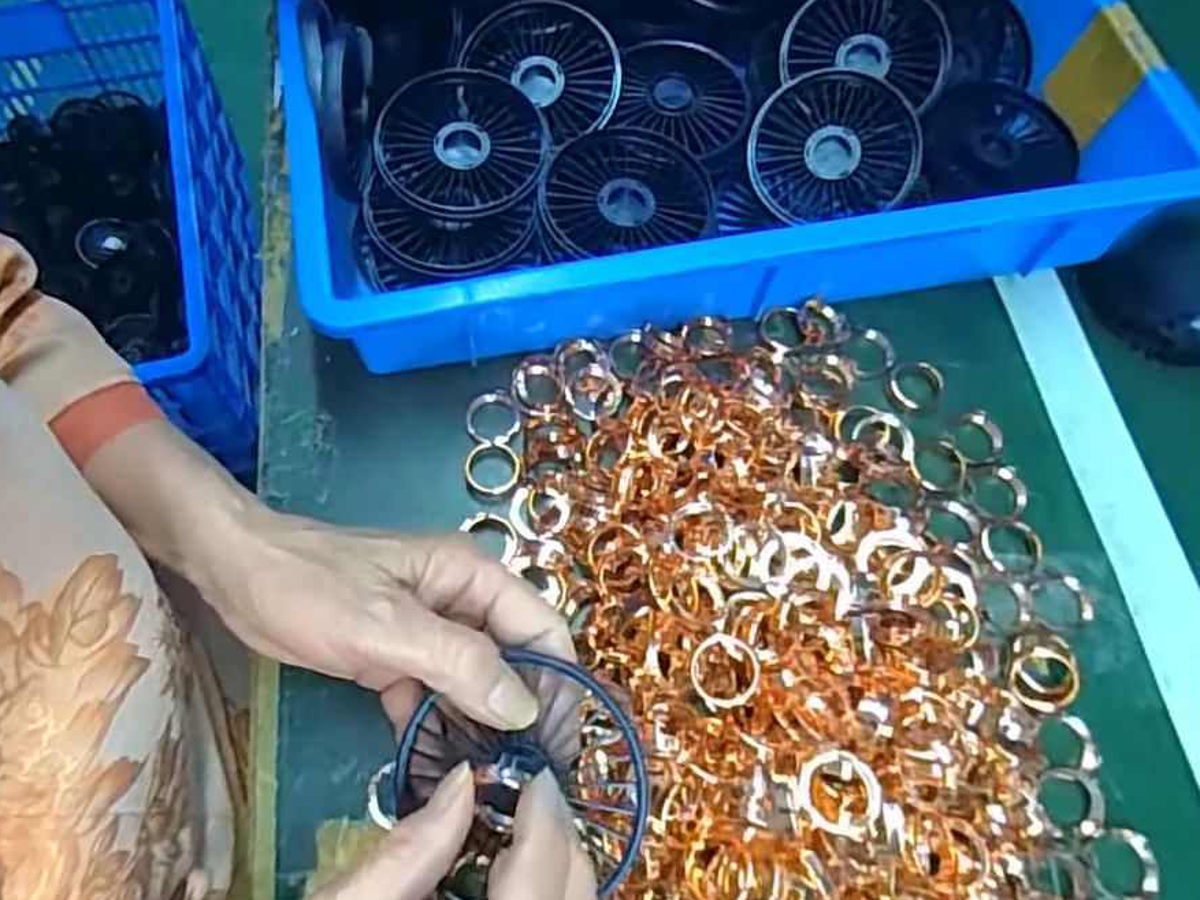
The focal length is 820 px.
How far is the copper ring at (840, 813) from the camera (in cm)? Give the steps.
Opposite edges: (838, 749), (838, 836)
True span: about 3.2 cm
Span in the image = 836 - 749 = 87 px
Depth = focal length * true span / span in the image = 820 * 3.2 / 87 = 30.2 cm
